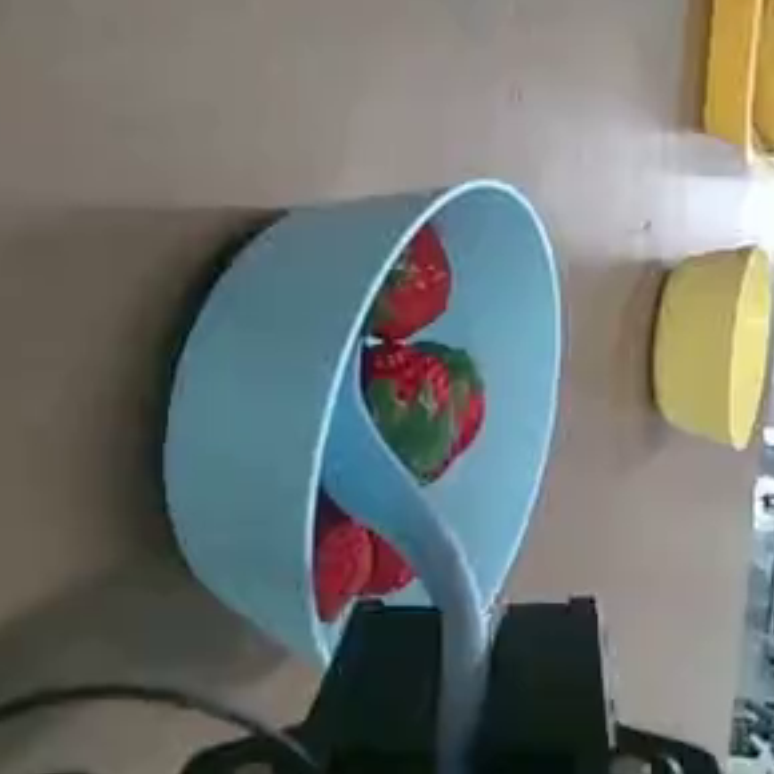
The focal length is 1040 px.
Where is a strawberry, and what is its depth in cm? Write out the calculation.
Location: (412, 300)
Edge pixels: (390, 340), (442, 244)
Size in pixels = √((442 - 390)² + (340 - 244)²) = 109 px
Real size ≈ 2.7 cm
Distance from the camera = focal length × real size / size in pixels = 1040 × 2.7 / 109 = 25.8 cm
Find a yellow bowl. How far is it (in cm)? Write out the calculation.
Location: (713, 308)
Edge pixels: (705, 437), (717, 253)
Size in pixels = √((717 - 705)² + (437 - 253)²) = 184 px
Real size ≈ 10.1 cm
Distance from the camera = focal length × real size / size in pixels = 1040 × 10.1 / 184 = 57.1 cm
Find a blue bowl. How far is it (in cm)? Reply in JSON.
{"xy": [262, 415], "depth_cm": 18.9}
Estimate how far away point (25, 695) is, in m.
0.190
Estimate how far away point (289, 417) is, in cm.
18.5
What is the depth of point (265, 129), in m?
0.236
